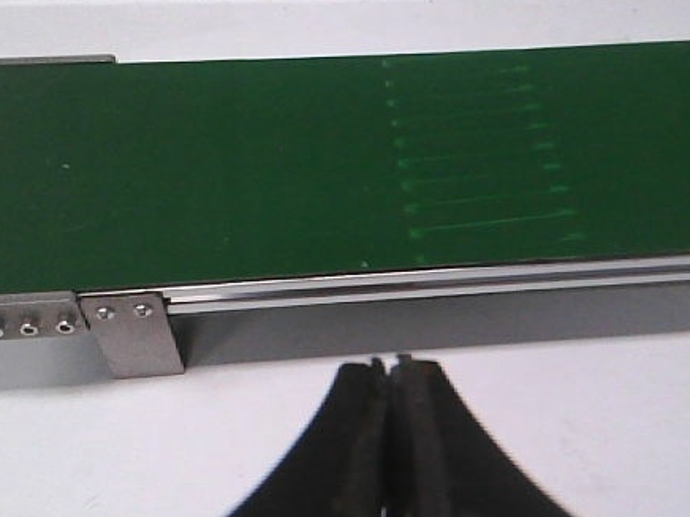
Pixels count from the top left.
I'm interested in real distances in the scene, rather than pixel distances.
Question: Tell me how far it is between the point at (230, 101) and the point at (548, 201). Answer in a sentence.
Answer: The 3D distance between the point at (230, 101) and the point at (548, 201) comes to 17.2 cm.

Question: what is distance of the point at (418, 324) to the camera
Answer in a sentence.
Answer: From where the picture was taken, the point at (418, 324) is about 40.6 cm away.

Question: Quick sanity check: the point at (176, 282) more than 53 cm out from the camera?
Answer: No

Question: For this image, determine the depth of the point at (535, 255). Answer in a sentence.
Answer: From the viewpoint of this photo, the point at (535, 255) is 34.5 cm away.

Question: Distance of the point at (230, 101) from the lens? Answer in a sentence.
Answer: The distance from the camera to the point at (230, 101) is 40.9 cm.

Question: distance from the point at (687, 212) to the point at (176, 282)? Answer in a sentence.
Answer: From the point at (687, 212) to the point at (176, 282) it is 23.7 cm.

